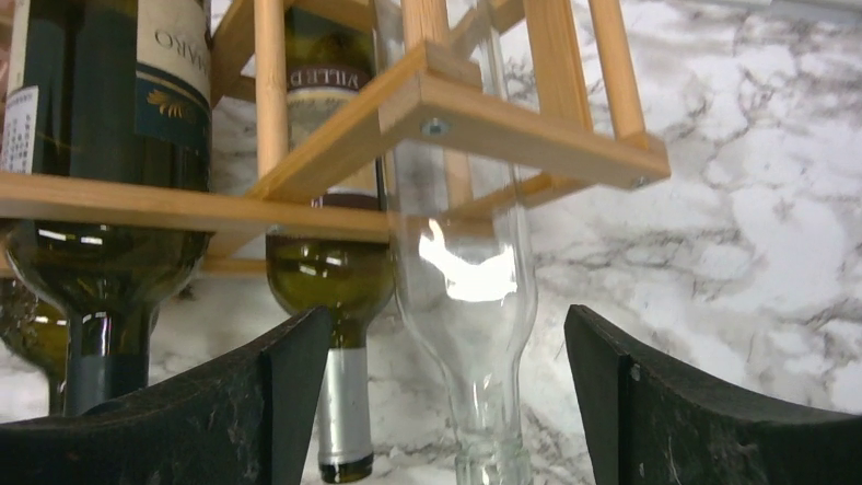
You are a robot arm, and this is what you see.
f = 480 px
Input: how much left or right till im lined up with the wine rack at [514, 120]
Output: Maybe 1.9 cm to the right.
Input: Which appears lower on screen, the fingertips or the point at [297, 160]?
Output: The fingertips are lower in the image.
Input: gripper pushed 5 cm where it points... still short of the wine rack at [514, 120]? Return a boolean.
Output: False
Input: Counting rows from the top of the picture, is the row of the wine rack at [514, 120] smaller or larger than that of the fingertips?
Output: The row number is smaller for the wine rack at [514, 120].
